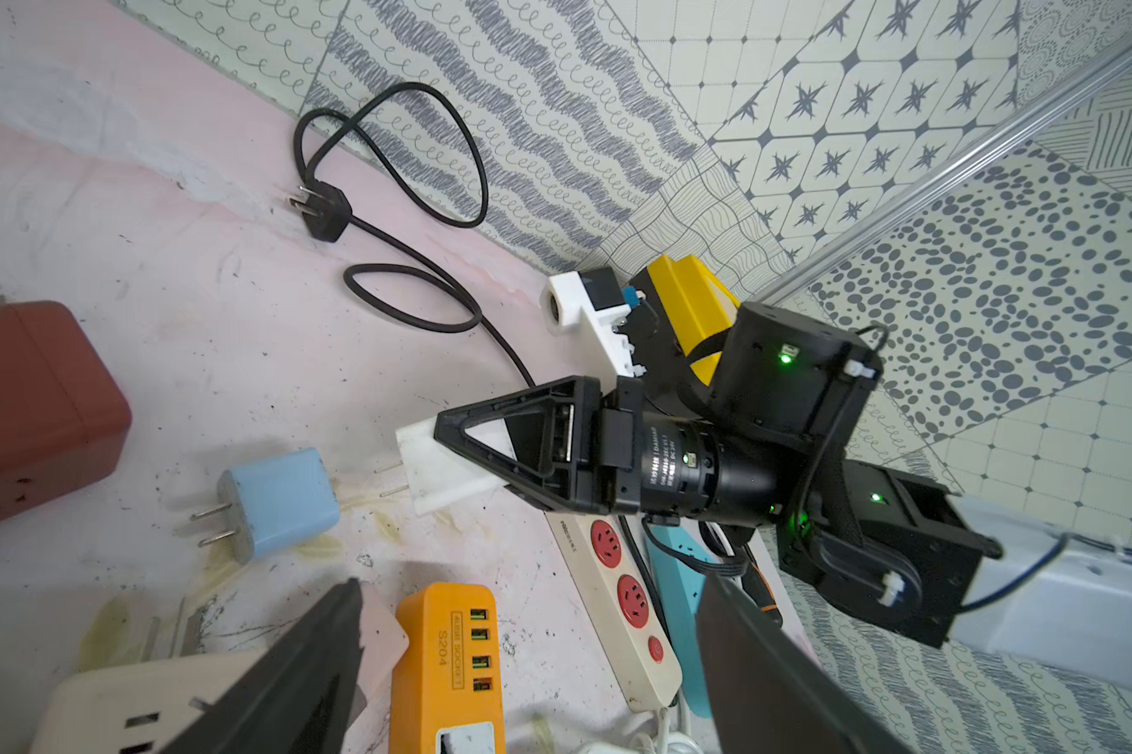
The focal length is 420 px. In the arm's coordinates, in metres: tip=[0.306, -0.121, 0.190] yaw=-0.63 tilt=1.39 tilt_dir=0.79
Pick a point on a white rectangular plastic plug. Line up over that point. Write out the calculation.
White rectangular plastic plug: pixel (422, 467)
Where the gripper would land: (273, 745)
Error right in the image ≈ 0.008 m
Error up in the image ≈ 0.097 m
Image right, in the arm's axes = (cos(yaw), sin(yaw)) = (cos(-0.63), sin(-0.63)) = (0.808, -0.589)
Image up, in the arm's axes = (-sin(yaw), cos(yaw)) = (0.589, 0.808)
Move = error right * image right + error up * image up = 0.008 * (0.808, -0.589) + 0.097 * (0.589, 0.808) = (0.064, 0.074) m
Target = tip + move = (0.306, -0.121) + (0.064, 0.074) = (0.370, -0.047) m
Distance to move = sqrt(0.064^2 + 0.074^2) = 0.098 m
Lined up before the move (within 0.02 m)? 0.098 >= 0.02, so no
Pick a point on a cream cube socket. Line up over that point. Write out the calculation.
Cream cube socket: pixel (107, 701)
Where the gripper would land: (273, 745)
Error right in the image ≈ -0.063 m
Error up in the image ≈ -0.007 m, after correcting for the viewing angle (in raw pixels, the point is above the landing spot)
Image right, in the arm's axes = (cos(yaw), sin(yaw)) = (cos(-0.63), sin(-0.63)) = (0.808, -0.589)
Image up, in the arm's axes = (-sin(yaw), cos(yaw)) = (0.589, 0.808)
Move = error right * image right + error up * image up = -0.063 * (0.808, -0.589) + (-0.007) * (0.589, 0.808) = (-0.055, 0.031) m
Target = tip + move = (0.306, -0.121) + (-0.055, 0.031) = (0.251, -0.090) m
Distance to move = sqrt((-0.055)^2 + 0.031^2) = 0.063 m
Lined up before the move (within 0.02 m)? 0.063 >= 0.02, so no
